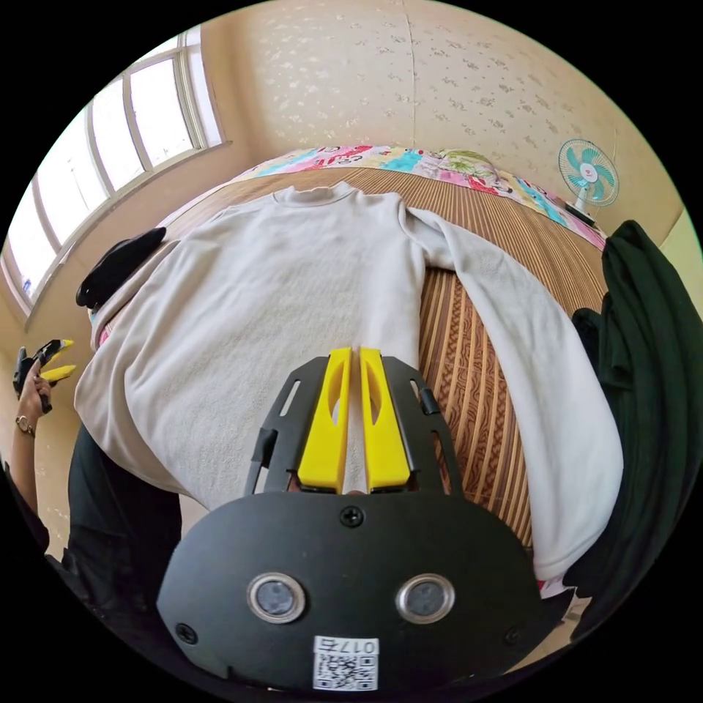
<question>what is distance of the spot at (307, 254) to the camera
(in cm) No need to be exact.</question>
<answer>That's 23cm.</answer>
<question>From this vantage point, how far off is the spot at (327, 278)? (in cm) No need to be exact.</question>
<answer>21cm or so.</answer>
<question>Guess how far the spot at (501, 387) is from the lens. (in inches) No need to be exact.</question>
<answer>It's roughly 6in from the lens.</answer>
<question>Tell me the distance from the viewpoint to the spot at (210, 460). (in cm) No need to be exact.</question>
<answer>Its depth is about 13cm.</answer>
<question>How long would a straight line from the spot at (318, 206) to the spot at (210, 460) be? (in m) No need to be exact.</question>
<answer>Approximately 0.39m.</answer>
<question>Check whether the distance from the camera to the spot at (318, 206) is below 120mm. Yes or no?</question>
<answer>no</answer>
